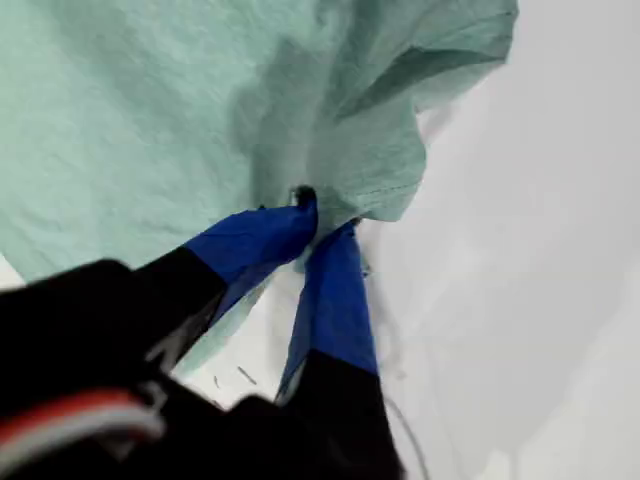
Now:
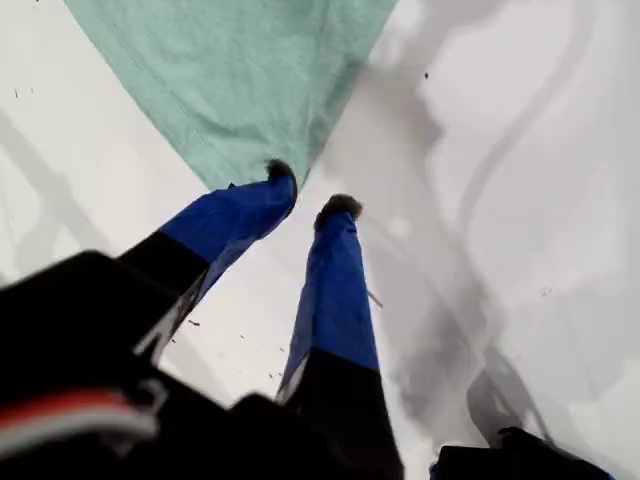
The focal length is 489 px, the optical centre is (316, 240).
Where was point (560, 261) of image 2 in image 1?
[394, 316]
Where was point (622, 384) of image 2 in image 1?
[457, 417]
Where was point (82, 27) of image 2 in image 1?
out of view
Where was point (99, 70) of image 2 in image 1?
out of view
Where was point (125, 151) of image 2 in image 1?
out of view
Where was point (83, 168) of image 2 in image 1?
out of view
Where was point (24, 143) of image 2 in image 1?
out of view
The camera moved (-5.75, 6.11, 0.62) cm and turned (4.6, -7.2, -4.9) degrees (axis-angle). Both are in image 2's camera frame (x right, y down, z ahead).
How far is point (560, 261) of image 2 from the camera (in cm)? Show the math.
Same point in image 1: (394, 316)
Lens distortion: small
With the camera's turn undone = (394, 316) rotated by (-4.6, 7.2, 4.9) degrees = (452, 369)
Parallax in x = 452 - 560 = -108 px
Pixels from centre = 452 - 316 = 136 px
Depth = (focal length × move right - pixels from centre × move ahead) / parallax = (489 × (-5.75) - 136 × 0.62) / (-108) = (-2811.75 - 84.32) / (-108) = -2896.07 / (-108) = 26.8 cm
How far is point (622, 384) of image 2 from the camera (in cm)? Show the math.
Same point in image 1: (457, 417)
Lens distortion: small
With the camera's turn undone = (457, 417) rotated by (-4.6, 7.2, 4.9) degrees = (514, 487)
Parallax in x = 514 - 622 = -108 px
Pixels from centre = 514 - 316 = 198 px
Depth = (focal length × move right - pixels from centre × move ahead) / parallax = (489 × (-5.75) - 198 × 0.62) / (-108) = (-2811.75 - 122.76) / (-108) = -2934.51 / (-108) = 27.2 cm
